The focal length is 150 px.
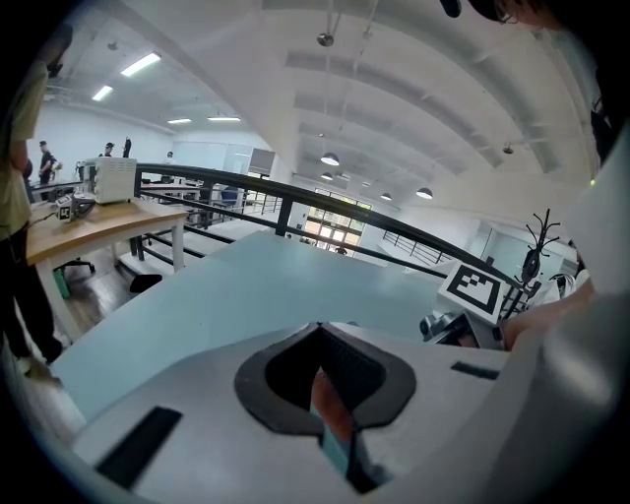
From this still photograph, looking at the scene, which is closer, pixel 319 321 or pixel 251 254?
pixel 319 321

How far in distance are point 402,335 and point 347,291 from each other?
7.52 inches

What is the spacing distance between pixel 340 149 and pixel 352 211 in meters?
5.315

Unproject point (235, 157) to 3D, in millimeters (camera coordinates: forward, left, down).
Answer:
(4360, 2797, -3276)

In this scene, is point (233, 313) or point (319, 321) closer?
point (233, 313)

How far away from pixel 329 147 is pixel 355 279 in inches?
230.29

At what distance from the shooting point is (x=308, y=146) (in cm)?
513.4

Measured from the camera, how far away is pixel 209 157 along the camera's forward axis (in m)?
4.095

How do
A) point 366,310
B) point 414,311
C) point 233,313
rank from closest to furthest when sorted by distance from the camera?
point 233,313 < point 366,310 < point 414,311

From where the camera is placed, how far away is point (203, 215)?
2.209 metres

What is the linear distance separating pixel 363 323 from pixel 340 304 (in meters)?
0.074

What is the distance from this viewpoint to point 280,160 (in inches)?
189.91

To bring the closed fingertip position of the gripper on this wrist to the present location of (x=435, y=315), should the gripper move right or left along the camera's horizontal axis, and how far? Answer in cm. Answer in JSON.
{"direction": "right", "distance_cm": 14.4}

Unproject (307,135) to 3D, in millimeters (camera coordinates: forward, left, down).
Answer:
(4470, 276, -4044)

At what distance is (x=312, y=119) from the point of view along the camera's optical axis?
3633 mm

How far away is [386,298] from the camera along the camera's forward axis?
45.7 centimetres

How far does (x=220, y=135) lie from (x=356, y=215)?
619.6 centimetres

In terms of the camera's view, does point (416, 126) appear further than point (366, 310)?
Yes

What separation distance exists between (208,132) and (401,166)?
714.3 cm

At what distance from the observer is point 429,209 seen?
5.064 meters

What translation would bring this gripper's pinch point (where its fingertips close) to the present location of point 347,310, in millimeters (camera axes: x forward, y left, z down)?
(235, -72, 95)

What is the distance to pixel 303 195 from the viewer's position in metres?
0.781

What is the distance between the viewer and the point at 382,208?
7.110m

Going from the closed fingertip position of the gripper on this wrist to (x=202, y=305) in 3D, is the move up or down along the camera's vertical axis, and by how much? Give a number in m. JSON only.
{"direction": "down", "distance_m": 0.047}

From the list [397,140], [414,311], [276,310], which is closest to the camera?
[276,310]

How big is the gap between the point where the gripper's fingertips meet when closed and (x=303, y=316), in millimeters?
196

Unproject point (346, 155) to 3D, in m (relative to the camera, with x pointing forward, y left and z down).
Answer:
(5.061, -1.165, -3.638)
